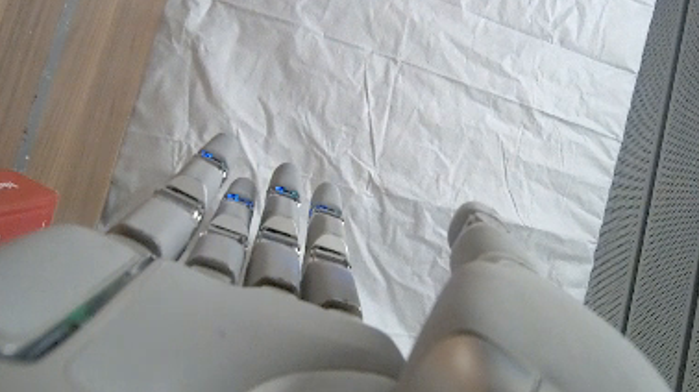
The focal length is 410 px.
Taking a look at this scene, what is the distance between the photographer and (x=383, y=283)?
2.201 ft

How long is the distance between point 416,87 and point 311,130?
190 mm

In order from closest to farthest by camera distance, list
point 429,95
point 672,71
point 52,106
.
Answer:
1. point 52,106
2. point 429,95
3. point 672,71

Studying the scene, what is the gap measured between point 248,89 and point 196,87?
0.237 ft

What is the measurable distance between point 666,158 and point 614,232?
0.934 ft

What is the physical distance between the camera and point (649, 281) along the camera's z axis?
4.525 feet

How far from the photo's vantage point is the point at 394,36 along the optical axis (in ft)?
2.172

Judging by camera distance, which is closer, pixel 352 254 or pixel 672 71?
pixel 352 254

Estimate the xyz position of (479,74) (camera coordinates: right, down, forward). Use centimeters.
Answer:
(22.3, -19.2, 70.6)

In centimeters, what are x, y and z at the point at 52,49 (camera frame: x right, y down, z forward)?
(-22.7, -10.4, 30.6)

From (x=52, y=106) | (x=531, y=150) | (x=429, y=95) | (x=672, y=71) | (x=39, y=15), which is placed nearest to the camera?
(x=39, y=15)

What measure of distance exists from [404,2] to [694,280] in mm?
1236

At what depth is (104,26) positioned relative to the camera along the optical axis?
0.389 meters

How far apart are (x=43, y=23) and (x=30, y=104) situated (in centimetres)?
5.6

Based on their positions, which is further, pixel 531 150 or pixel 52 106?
pixel 531 150

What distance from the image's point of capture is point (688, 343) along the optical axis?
1.237 metres

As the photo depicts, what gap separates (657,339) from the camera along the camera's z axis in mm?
1314

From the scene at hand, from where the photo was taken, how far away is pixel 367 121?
651 mm

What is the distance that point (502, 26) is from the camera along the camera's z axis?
0.718 m

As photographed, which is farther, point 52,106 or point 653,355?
point 653,355

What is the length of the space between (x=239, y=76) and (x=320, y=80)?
122mm

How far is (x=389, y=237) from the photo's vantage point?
2.192 ft

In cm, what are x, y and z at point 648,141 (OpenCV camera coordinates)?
(107.2, -18.2, 150.2)
